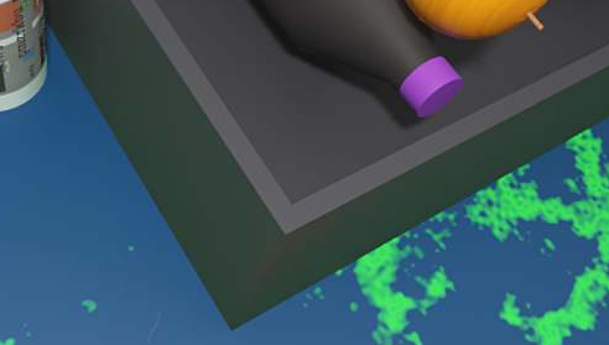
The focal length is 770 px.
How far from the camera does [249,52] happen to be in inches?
18.49

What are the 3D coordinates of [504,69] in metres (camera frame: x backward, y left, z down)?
(-0.515, -0.132, -0.068)

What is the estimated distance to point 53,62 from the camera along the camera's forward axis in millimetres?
435

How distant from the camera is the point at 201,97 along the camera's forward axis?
0.305m

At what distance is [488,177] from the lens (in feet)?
1.455

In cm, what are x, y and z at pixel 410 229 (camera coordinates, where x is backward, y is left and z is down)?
(-44.0, -5.9, 3.2)

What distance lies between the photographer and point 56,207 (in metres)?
0.394

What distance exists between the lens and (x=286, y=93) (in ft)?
1.515

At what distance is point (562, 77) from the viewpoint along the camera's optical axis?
359 millimetres

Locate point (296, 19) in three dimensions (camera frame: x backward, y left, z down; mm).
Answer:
(-415, 4, -84)

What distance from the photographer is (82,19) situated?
0.386 metres

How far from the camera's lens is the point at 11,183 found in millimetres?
394
